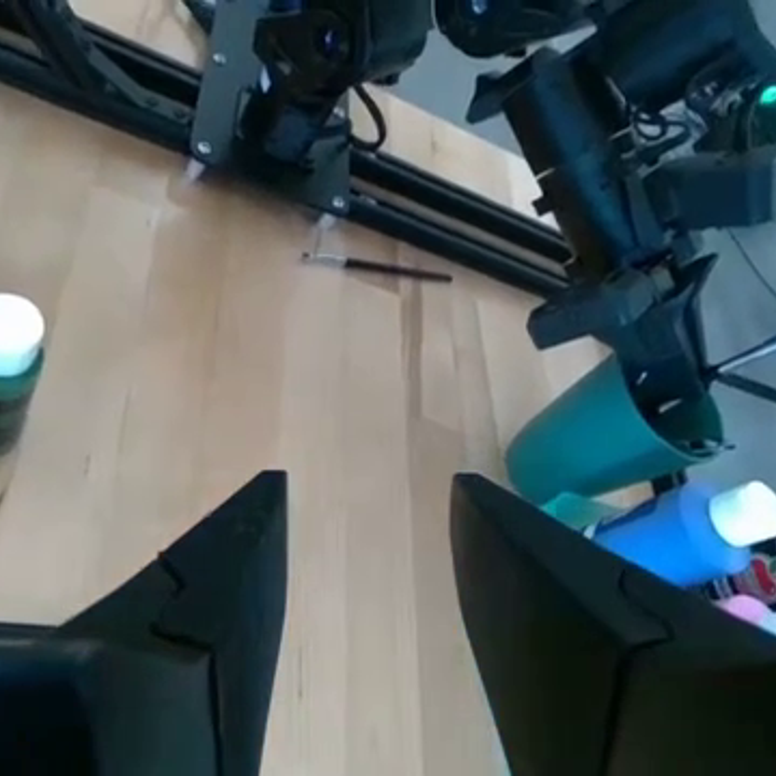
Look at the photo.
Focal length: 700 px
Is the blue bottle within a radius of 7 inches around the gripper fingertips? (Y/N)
N
